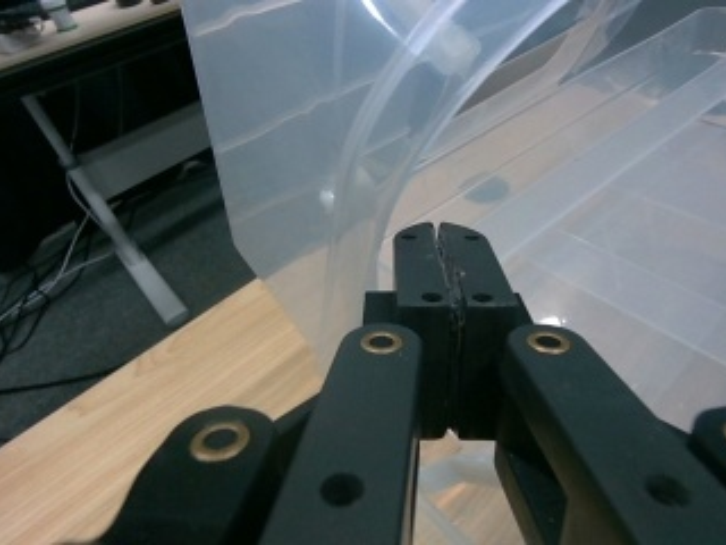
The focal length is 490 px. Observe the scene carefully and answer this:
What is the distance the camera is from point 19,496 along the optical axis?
343mm

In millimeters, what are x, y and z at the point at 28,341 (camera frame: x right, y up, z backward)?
(-962, -200, -1493)

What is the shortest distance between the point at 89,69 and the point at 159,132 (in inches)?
25.55

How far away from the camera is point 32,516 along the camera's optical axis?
12.97 inches

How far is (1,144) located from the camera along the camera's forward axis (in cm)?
166.0

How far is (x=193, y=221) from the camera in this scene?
1.803 metres

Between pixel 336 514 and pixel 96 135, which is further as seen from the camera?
pixel 96 135

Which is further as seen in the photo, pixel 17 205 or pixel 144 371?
pixel 17 205

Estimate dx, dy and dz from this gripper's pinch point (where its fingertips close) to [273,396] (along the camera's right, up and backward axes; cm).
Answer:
(-8.2, -8.7, -24.9)

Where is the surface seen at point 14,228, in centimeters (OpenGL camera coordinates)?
(-118.7, 15.1, -177.3)

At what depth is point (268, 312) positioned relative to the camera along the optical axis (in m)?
0.424

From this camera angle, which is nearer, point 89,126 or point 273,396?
point 273,396

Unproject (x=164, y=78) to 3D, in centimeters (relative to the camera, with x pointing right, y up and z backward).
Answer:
(-68.5, 67.4, -176.1)

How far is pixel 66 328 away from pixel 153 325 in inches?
10.96

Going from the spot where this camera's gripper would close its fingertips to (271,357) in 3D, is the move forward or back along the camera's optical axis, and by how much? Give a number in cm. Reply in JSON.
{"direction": "forward", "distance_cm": 27.6}

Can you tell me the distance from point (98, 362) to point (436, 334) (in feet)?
4.904

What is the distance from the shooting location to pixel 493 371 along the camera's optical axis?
0.087 metres

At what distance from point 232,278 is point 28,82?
761mm

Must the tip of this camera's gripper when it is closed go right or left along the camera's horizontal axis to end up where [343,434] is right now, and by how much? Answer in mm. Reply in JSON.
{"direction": "left", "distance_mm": 21}

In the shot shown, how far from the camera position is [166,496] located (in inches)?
2.13

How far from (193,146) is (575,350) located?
5.675 feet

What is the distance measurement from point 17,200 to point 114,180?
1.595 ft

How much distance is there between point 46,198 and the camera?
5.934ft

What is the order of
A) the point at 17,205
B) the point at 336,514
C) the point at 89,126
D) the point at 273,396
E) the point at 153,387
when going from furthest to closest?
the point at 17,205, the point at 89,126, the point at 153,387, the point at 273,396, the point at 336,514

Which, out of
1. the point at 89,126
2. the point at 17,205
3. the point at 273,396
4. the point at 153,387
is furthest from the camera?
the point at 17,205

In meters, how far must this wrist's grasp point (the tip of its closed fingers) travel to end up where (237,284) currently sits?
1.449

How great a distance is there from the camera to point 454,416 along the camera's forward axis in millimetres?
91
